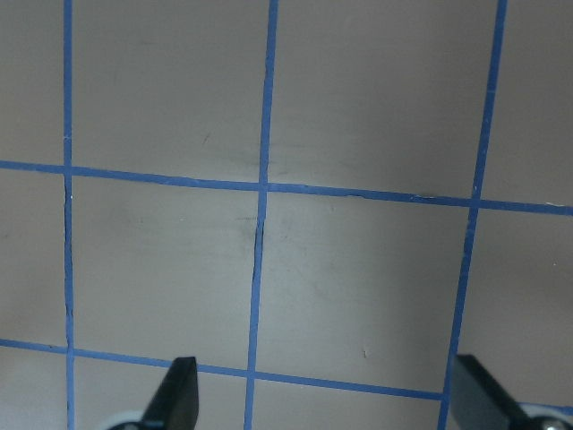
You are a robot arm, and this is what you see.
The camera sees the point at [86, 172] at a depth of 50 centimeters.
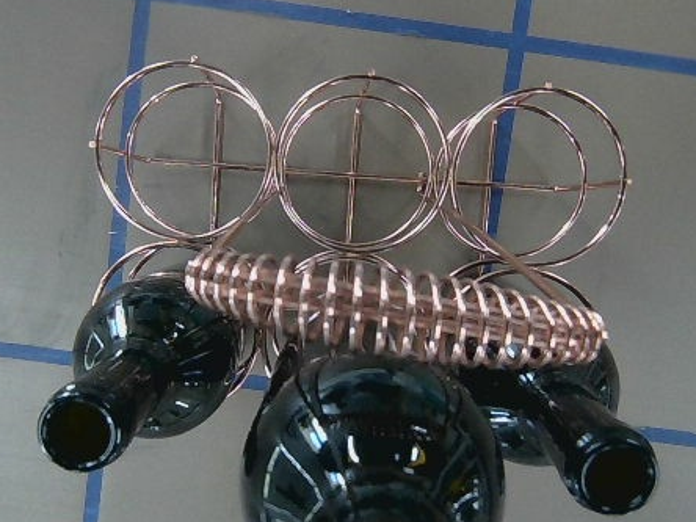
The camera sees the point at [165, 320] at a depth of 30 centimeters.
